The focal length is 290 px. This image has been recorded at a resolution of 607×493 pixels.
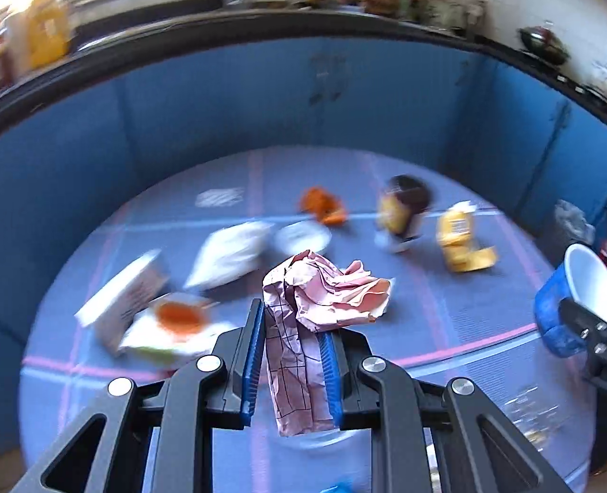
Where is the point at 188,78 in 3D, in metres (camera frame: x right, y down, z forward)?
(-0.157, -0.233, 0.335)

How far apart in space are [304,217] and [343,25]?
429 millimetres

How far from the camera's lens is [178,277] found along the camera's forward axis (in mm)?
243

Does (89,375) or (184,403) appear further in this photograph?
(89,375)

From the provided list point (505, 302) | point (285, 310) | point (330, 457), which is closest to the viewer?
point (285, 310)

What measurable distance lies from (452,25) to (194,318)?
1.688m

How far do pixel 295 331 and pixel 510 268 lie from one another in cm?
28.8

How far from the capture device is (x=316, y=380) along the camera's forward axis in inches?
3.96

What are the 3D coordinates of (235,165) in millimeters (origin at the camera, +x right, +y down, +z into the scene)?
(-88, -106, 363)

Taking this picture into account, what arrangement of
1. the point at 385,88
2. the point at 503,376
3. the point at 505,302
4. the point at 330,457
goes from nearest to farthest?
1. the point at 330,457
2. the point at 503,376
3. the point at 505,302
4. the point at 385,88

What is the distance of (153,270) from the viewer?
0.212m

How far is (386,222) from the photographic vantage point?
9.98 inches

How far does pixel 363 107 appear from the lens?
637 mm

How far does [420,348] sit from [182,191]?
0.300 m

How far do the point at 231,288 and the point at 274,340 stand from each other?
0.468ft

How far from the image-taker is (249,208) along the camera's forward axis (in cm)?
30.8

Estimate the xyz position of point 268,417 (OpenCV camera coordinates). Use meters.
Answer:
(-0.022, 0.115, 0.172)

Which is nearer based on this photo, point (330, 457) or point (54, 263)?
point (330, 457)

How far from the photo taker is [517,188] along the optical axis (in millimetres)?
1159

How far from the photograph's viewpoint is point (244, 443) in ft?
0.519

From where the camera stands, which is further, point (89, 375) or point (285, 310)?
point (89, 375)

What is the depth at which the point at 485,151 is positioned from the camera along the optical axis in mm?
1215

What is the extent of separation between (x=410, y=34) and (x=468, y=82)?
598 mm
